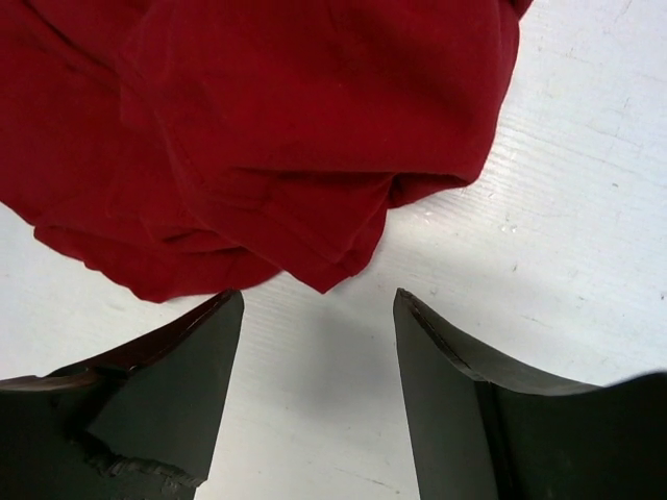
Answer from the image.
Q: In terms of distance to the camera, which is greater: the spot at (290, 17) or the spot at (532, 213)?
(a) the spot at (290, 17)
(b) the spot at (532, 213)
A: b
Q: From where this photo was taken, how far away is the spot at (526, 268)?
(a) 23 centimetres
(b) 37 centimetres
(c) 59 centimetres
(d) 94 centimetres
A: a
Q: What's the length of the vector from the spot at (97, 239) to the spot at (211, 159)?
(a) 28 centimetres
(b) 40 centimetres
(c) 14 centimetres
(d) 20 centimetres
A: c
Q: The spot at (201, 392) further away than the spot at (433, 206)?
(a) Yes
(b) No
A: b
